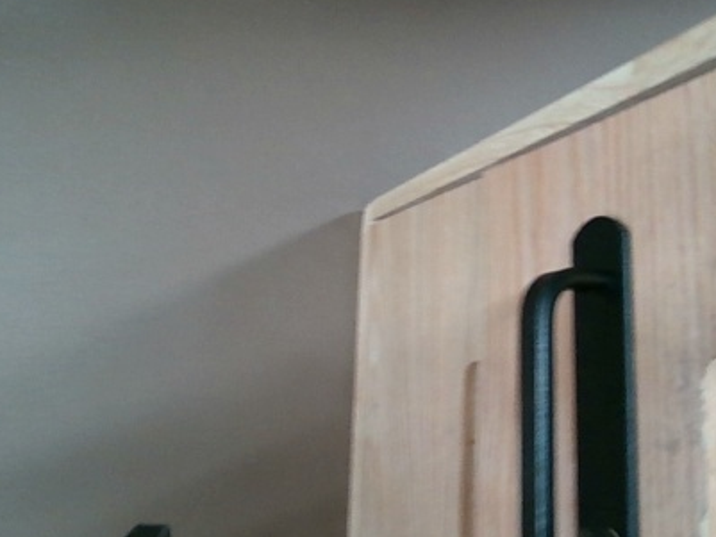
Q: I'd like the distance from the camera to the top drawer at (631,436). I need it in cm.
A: 21.2 centimeters
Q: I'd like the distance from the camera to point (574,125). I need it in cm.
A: 26.3 centimeters
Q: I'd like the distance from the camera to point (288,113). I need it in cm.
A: 47.2 centimeters
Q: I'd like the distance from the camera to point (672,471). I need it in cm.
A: 20.1 centimeters
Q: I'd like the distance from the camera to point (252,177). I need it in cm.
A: 45.8 centimeters
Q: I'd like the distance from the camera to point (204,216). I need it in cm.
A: 44.4 centimeters
